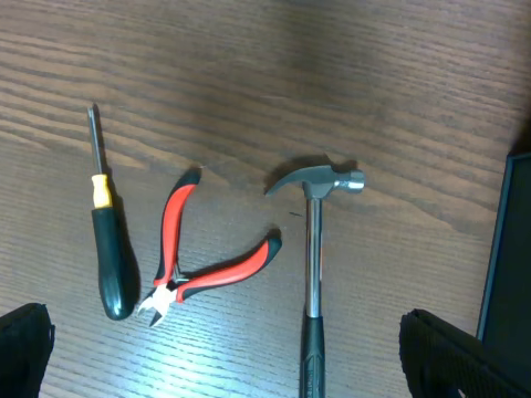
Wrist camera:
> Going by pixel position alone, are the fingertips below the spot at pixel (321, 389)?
no
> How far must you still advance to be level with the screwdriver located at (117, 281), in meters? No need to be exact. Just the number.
0.12
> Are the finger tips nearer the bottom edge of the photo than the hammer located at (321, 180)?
yes
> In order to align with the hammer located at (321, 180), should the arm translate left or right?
right
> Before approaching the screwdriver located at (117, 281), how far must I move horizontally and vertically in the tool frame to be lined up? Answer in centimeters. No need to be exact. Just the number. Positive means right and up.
-7, -8
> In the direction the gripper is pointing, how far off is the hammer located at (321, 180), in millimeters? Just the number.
154
